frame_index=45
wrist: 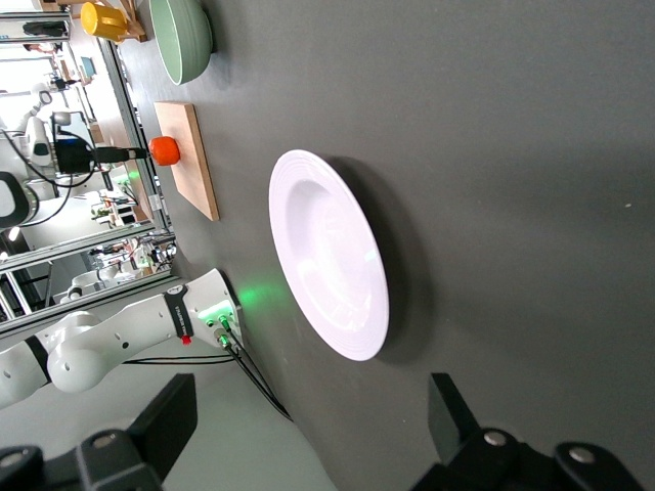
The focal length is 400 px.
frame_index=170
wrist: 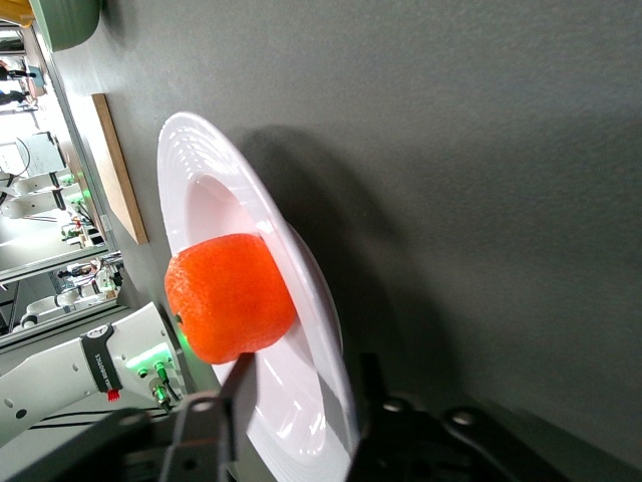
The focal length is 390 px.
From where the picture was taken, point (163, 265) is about 57.7 centimeters away.
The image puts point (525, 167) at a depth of 8.8 centimeters.
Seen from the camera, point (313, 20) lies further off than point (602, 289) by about 5.0 centimeters.
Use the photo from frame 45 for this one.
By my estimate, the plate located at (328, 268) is 43.9 centimeters from the camera.
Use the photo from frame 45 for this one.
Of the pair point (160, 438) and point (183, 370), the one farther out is point (183, 370).
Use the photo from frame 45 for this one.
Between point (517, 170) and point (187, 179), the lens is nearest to point (517, 170).
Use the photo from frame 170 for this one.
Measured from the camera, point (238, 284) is 17.2 centimeters away.
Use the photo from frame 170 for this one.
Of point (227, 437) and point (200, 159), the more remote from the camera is point (200, 159).
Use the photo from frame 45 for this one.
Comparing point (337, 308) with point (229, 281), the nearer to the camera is point (337, 308).
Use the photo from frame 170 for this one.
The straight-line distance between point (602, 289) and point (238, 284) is 13.3 centimeters.
